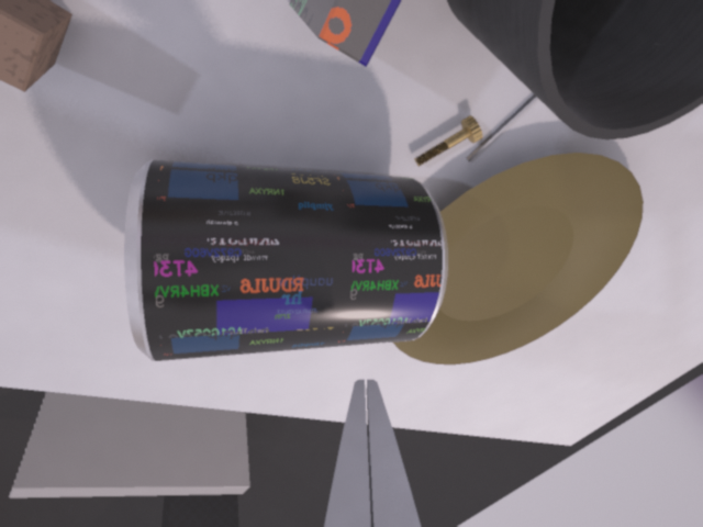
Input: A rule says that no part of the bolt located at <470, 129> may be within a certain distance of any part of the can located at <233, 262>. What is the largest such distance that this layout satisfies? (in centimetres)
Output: 1.2
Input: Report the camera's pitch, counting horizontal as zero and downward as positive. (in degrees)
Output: 47
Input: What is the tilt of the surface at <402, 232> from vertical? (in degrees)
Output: 37
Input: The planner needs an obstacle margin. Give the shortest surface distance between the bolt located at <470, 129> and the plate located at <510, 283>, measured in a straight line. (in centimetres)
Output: 1.9
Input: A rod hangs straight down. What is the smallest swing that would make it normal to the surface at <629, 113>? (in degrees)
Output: 81
